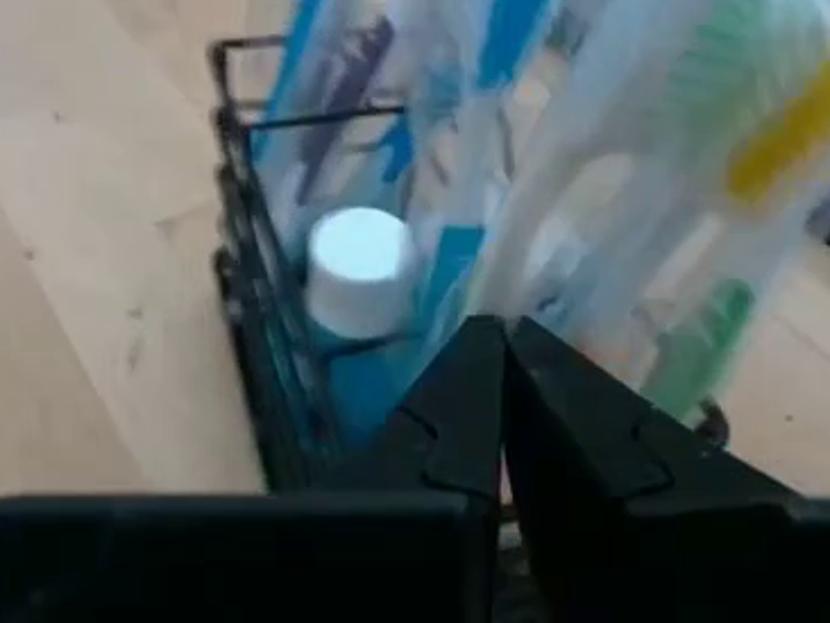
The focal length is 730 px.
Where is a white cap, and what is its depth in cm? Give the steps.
Position in the image: (359, 252)
Edge pixels: (360, 209), (360, 338)
Span in the image = 338 - 209 = 129 px
True span ≈ 2.8 cm
Depth = focal length * true span / span in the image = 730 * 2.8 / 129 = 15.8 cm
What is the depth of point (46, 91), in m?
0.33
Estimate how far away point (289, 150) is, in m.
0.20
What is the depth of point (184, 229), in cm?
28.2
